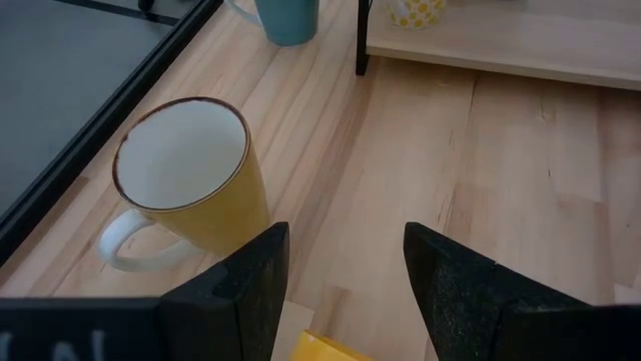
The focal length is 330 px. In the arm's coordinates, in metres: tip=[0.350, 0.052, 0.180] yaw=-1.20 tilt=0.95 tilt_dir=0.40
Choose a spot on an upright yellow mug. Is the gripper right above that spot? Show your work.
Upright yellow mug: at (191, 170)
Where the gripper would land: (345, 337)
Offset right in the image ≈ -0.099 m
Offset up in the image ≈ 0.080 m
Image right, in the arm's axes = (cos(yaw), sin(yaw)) = (cos(-1.20), sin(-1.20)) = (0.362, -0.932)
Image up, in the arm's axes = (-sin(yaw), cos(yaw)) = (0.932, 0.362)
Move = offset right · image right + offset up · image up = -0.099 · (0.362, -0.932) + 0.080 · (0.932, 0.362) = (0.039, 0.121) m
Goal = tip + move = (0.350, 0.052) + (0.039, 0.121) = (0.389, 0.173) m
Distance to move = √(0.039² + 0.121²) = 0.127 m
Lined up (within 0.02 m)? 0.127 ≥ 0.02, so no
